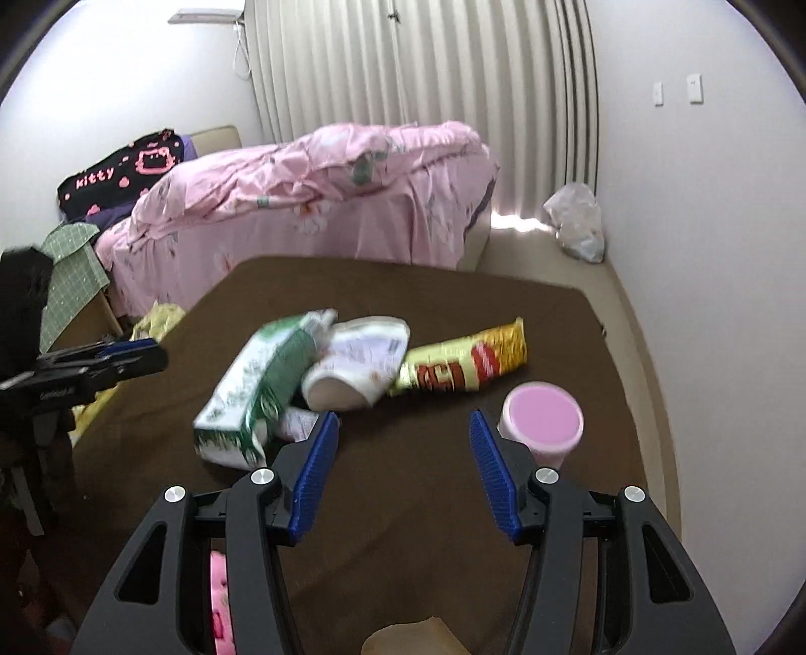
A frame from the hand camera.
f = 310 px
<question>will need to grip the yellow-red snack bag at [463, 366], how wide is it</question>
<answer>around 1.9 inches</answer>
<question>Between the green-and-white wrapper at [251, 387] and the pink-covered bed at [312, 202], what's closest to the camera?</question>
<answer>the green-and-white wrapper</answer>
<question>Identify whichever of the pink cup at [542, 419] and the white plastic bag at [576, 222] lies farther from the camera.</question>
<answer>the white plastic bag</answer>
